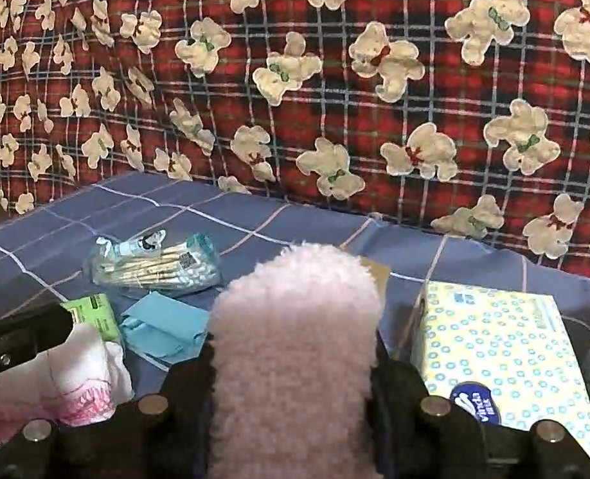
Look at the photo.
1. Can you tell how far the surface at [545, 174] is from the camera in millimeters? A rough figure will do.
319
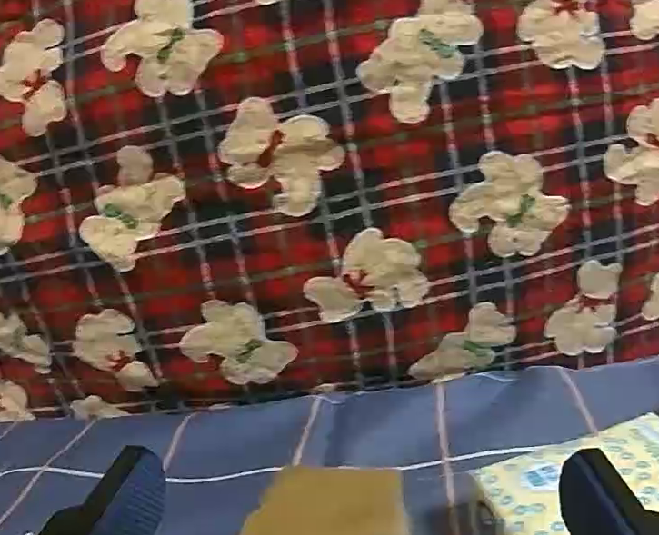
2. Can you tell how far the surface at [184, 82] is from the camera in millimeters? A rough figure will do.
317
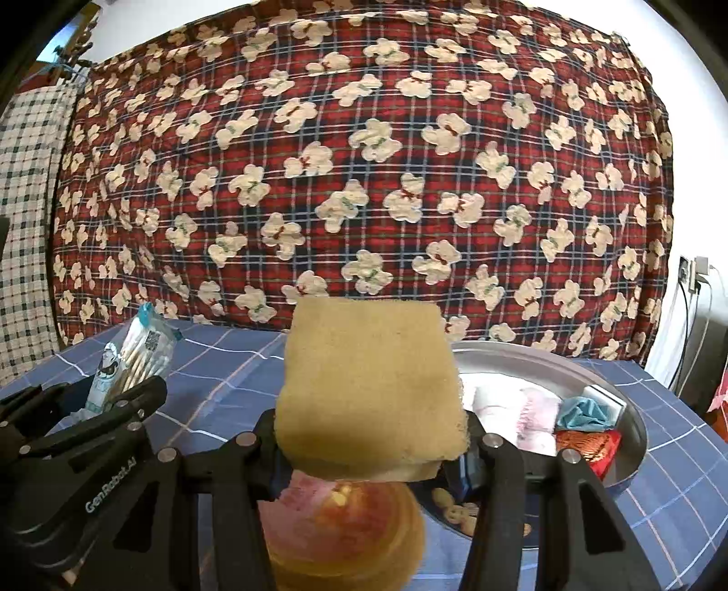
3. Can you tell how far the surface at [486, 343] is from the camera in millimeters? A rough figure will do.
350
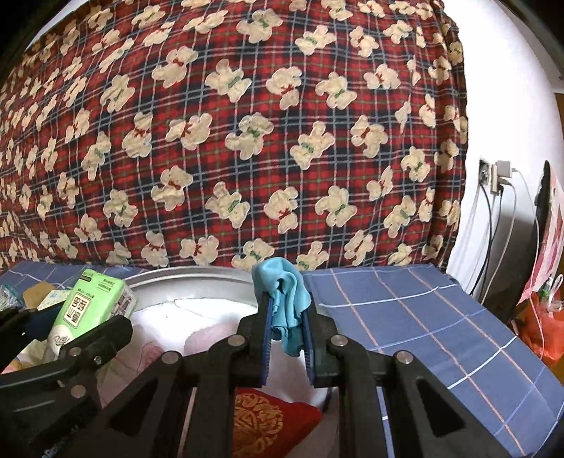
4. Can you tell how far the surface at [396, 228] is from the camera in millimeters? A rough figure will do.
401
